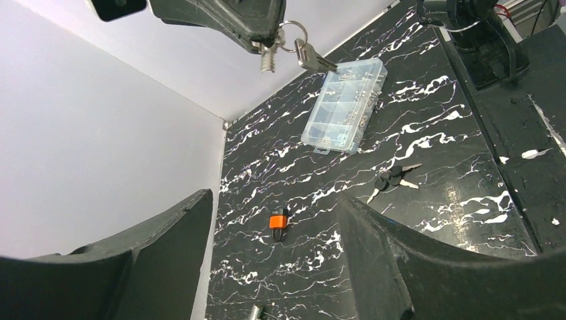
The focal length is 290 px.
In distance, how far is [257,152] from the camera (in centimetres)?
85.1

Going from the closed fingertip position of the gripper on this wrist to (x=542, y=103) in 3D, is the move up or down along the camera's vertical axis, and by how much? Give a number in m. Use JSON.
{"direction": "up", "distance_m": 0.098}

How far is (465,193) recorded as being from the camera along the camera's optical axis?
0.411 m

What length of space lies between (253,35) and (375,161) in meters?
0.443

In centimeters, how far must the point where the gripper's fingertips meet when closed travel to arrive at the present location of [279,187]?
56.8

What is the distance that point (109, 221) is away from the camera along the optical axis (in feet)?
2.260

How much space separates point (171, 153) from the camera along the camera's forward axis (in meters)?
0.884

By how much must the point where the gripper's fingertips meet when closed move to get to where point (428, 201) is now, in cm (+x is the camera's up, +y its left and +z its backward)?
(-4.3, -23.7, -29.6)

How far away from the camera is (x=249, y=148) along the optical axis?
88.9 centimetres

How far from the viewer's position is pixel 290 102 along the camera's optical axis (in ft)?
2.713

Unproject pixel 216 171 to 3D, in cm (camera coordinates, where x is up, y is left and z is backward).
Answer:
(-2.8, 20.8, -98.5)

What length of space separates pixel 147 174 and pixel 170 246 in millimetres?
781

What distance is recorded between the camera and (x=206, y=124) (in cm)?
103.4

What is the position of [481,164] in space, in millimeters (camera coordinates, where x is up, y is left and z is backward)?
(-2, -293, -411)

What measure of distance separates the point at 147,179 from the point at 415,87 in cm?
69.6

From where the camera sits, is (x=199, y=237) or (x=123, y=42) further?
(x=123, y=42)

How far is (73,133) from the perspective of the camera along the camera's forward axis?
70.9 cm

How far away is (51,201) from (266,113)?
0.584 m

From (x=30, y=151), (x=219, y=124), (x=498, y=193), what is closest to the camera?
(x=498, y=193)

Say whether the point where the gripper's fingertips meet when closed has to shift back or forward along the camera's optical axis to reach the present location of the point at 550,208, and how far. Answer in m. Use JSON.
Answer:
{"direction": "forward", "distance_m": 0.191}

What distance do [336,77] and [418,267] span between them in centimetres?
62.8

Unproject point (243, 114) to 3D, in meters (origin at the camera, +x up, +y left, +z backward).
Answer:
(0.169, 0.120, -1.008)

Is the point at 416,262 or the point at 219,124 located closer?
the point at 416,262

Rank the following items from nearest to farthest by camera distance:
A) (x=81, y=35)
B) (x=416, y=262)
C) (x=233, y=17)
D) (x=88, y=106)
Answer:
(x=416, y=262) < (x=233, y=17) < (x=88, y=106) < (x=81, y=35)

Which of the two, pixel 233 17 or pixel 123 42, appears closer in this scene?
pixel 233 17

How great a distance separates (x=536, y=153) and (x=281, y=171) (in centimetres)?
49.2

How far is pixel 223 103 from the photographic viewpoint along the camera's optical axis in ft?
3.383
